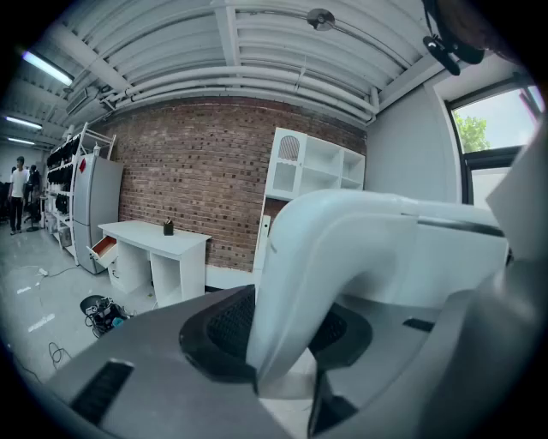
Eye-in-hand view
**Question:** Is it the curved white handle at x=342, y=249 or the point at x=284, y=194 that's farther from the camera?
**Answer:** The point at x=284, y=194.

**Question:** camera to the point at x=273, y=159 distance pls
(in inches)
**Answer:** Approximately 43.7 in.

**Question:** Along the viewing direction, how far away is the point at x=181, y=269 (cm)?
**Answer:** Approximately 84.6 cm.

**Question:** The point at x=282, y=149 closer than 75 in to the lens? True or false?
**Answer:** True.

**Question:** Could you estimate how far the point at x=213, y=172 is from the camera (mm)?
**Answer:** Approximately 1382 mm.

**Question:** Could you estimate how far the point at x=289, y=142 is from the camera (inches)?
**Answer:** Approximately 43.6 in.

